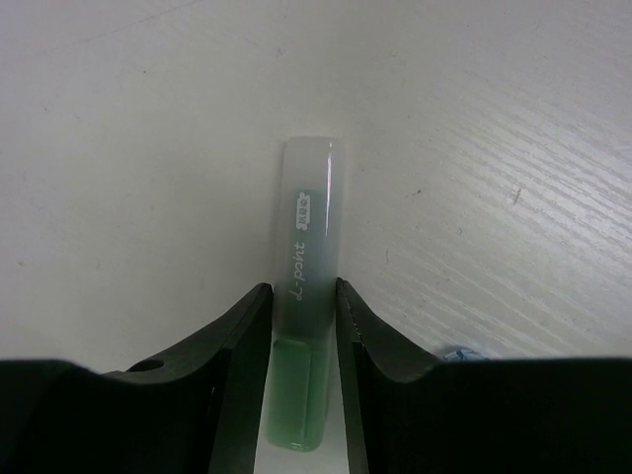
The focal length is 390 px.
How far ahead of your fingertips is the green marker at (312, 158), counting only the way the gripper faces? Measure in centimetres. Answer in a sentence. Depth-wise, along the approach, the green marker lies in front of the fingers by 3.1 cm.
Give the lateral move that would center the gripper on the green marker. Measure in centimetres. Answer in a sentence. Relative to the jaws, the side-to-side position of the green marker is 0.3 cm right.
